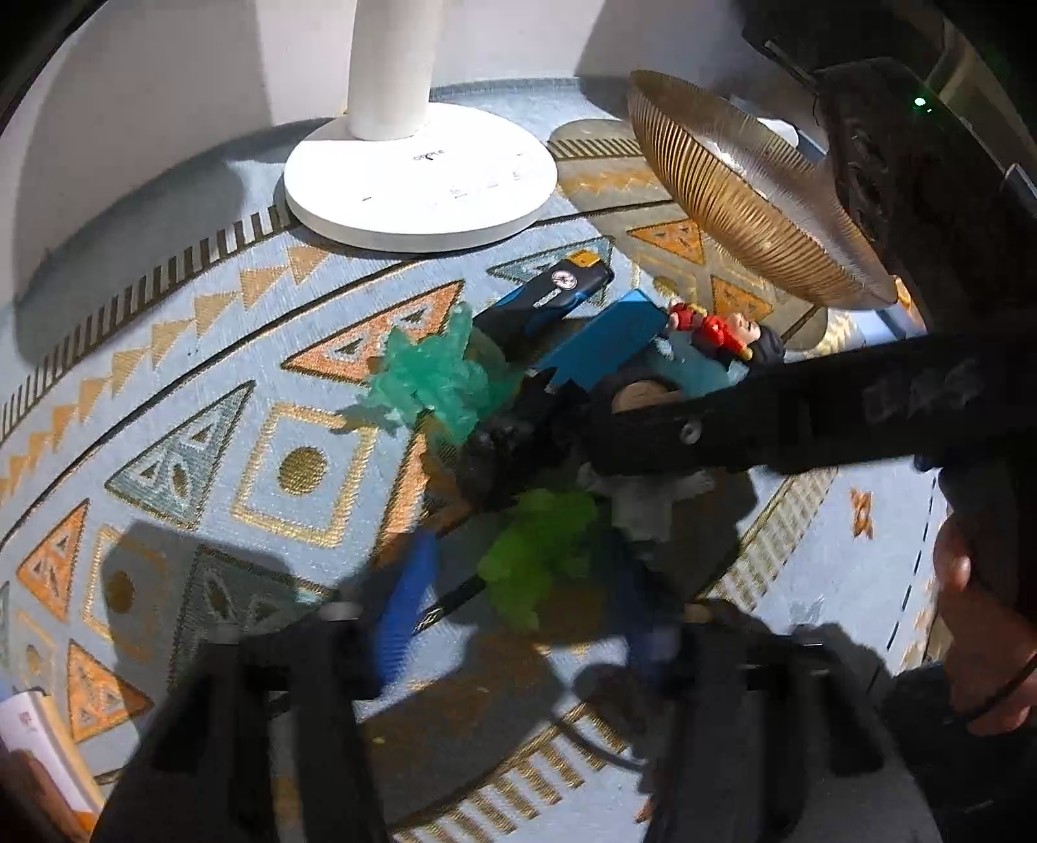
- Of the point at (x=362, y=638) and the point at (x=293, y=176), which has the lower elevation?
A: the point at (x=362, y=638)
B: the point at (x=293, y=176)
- B
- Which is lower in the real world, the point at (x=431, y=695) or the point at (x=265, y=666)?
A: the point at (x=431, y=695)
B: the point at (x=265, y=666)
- A
